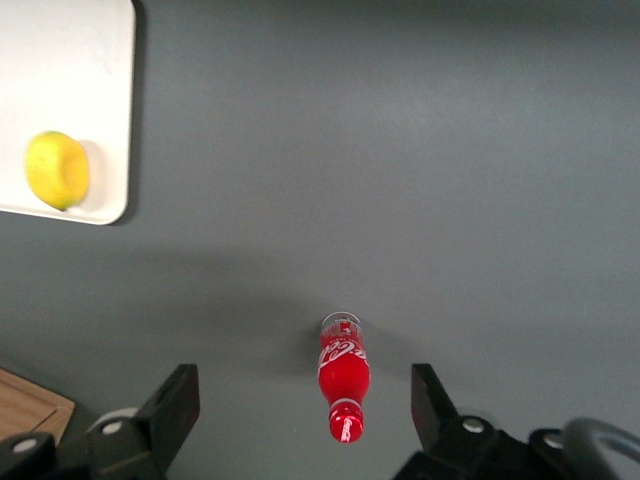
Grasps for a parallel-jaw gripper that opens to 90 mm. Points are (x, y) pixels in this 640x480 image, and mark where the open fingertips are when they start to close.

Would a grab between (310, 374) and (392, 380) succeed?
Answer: No

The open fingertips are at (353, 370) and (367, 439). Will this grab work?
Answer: Yes

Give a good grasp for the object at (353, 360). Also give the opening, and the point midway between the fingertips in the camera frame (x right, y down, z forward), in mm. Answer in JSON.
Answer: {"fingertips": [[316, 398], [375, 410]], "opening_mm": 50, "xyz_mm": [18, 136, 317]}

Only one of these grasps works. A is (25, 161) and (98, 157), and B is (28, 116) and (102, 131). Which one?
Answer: A

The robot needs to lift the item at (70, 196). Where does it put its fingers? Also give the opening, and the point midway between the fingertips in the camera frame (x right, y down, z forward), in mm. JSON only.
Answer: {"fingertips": [[30, 194], [100, 189]], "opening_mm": 78, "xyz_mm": [-282, -53, 416]}

